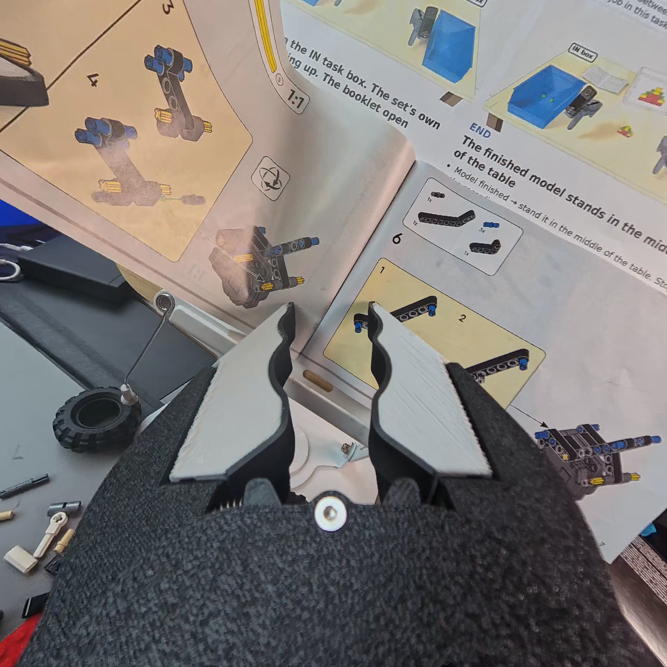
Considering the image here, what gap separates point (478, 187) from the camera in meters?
0.139

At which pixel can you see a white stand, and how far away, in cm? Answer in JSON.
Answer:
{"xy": [324, 415], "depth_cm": 14.9}

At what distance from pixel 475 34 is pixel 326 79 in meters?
0.074

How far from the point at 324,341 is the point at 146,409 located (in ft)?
0.732

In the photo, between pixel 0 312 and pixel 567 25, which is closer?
pixel 567 25

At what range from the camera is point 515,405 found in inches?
5.49

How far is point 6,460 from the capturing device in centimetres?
20.6

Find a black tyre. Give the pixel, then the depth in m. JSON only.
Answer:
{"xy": [97, 422], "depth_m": 0.243}

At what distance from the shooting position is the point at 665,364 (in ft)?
0.418

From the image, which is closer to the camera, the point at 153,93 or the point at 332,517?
the point at 332,517

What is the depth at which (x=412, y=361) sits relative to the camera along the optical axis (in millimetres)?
95

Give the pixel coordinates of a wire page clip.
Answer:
(144, 353)

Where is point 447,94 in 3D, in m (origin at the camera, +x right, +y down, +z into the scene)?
(0.057, -0.119, 0.139)

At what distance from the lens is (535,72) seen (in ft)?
0.436

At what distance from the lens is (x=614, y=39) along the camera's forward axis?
12.8 cm

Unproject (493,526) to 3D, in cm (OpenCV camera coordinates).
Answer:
(3.0, 3.7, 5.3)

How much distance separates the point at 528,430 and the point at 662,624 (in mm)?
149

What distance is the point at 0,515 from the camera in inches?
7.18

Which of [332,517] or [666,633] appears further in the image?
[666,633]

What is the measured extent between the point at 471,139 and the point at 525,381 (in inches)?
4.85

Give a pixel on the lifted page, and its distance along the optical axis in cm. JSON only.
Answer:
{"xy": [126, 126], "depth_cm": 9.0}
